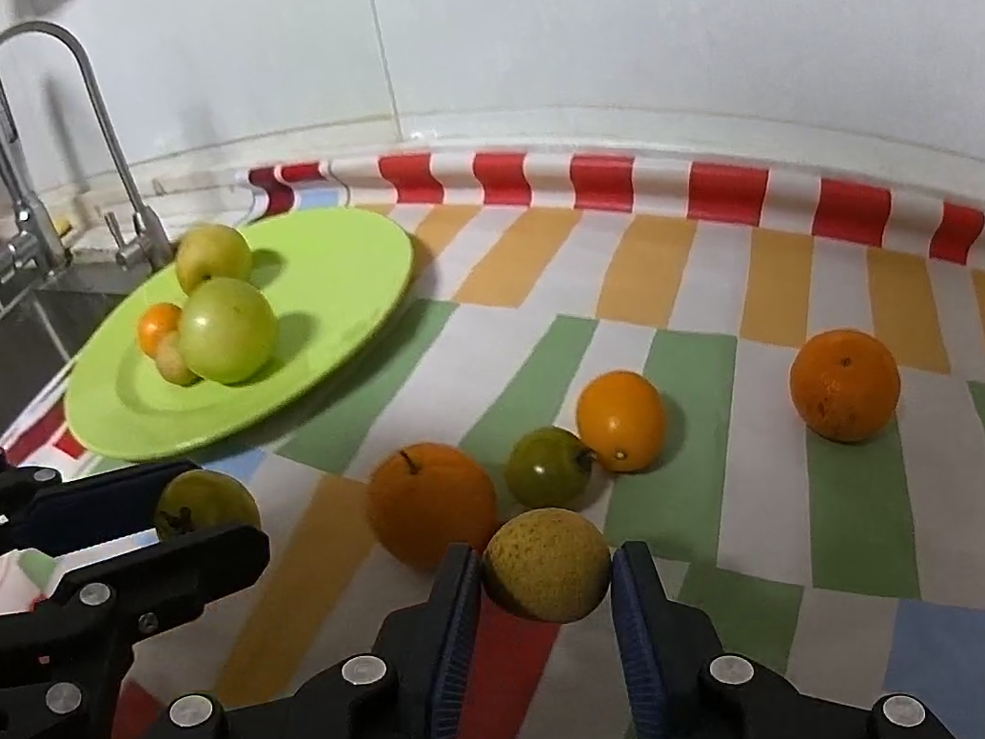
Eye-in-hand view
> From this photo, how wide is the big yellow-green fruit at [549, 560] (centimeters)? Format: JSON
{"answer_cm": 2.6}
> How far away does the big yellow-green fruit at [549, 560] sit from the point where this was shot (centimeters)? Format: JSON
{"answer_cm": 11.3}
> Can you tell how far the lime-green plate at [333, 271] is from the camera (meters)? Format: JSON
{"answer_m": 0.321}
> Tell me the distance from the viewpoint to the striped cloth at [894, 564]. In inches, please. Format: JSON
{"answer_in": 6.4}
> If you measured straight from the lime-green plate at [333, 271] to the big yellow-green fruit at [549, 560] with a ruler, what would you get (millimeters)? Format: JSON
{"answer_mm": 265}
